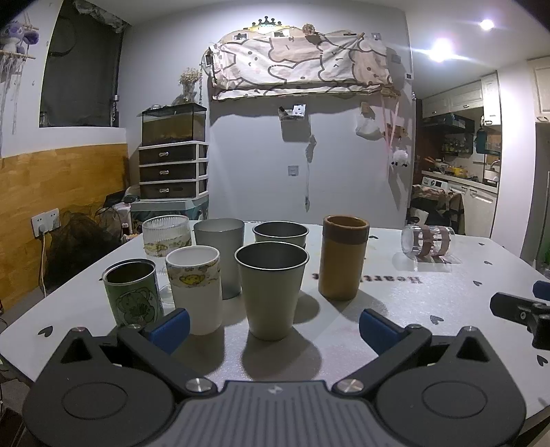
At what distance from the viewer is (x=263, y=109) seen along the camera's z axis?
116.0 cm

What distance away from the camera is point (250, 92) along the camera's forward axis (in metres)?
1.097

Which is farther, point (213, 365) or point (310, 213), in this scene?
point (310, 213)

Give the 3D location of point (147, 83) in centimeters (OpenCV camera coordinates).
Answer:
(-74.1, -97.9, 112.8)

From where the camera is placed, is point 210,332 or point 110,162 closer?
point 210,332

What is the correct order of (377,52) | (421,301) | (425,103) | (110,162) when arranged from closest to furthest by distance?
(421,301), (377,52), (110,162), (425,103)

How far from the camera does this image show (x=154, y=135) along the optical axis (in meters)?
1.085

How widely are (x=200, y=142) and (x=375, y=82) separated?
92.0cm

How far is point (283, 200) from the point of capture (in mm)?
1330

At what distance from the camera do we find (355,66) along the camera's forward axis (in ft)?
3.282

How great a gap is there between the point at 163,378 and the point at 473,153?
3372 millimetres

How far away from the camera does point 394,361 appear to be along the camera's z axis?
0.227ft

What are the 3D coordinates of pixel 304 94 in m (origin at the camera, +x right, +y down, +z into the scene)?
(0.143, -0.769, 1.085)

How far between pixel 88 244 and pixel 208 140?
2.640 ft

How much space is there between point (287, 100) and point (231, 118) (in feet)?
1.003

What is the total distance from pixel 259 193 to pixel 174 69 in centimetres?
89.9

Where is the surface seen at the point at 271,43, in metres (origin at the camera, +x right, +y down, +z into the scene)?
(-0.018, -1.069, 1.005)

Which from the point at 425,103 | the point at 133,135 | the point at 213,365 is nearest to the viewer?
the point at 213,365

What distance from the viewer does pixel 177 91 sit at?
1146mm

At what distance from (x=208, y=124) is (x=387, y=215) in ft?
3.529

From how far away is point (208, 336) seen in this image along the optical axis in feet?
0.970

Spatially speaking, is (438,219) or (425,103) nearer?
(438,219)

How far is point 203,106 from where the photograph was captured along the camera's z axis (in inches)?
46.18
